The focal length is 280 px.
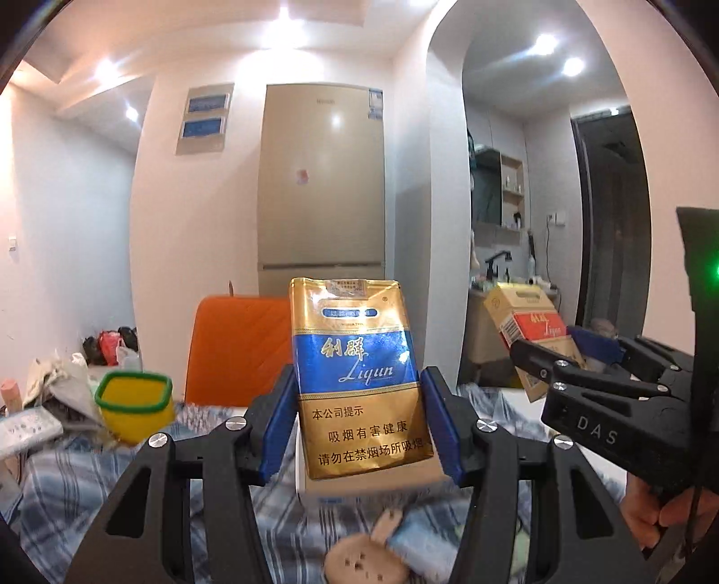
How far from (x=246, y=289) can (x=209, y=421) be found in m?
1.22

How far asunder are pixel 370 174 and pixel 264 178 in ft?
1.42

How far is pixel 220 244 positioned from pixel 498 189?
1896 millimetres

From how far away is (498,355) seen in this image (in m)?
1.50

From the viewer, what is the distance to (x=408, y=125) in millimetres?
1364

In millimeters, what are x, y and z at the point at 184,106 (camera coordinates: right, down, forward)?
(-1102, -1228, 1166)

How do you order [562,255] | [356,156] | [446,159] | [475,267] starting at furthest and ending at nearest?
[562,255] → [475,267] → [446,159] → [356,156]

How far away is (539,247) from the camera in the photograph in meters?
1.84

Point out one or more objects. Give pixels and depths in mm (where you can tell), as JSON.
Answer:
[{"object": "blue-and-gold pack", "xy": [359, 382], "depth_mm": 106}, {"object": "rumpled blue plaid cloth", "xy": [90, 471]}, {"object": "yellow green-rimmed tub", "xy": [134, 406], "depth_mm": 279}]

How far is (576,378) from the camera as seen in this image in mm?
105

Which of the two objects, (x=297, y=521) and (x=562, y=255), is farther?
(x=562, y=255)

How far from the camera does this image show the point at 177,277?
1.39 m

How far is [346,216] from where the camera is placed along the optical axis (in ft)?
3.50

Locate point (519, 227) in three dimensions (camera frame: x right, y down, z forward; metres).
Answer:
(1.259, -0.565, 1.838)

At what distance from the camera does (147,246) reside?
1.29 metres

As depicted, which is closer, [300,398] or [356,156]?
[300,398]

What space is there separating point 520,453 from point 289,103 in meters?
1.26

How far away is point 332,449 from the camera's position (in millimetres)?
93
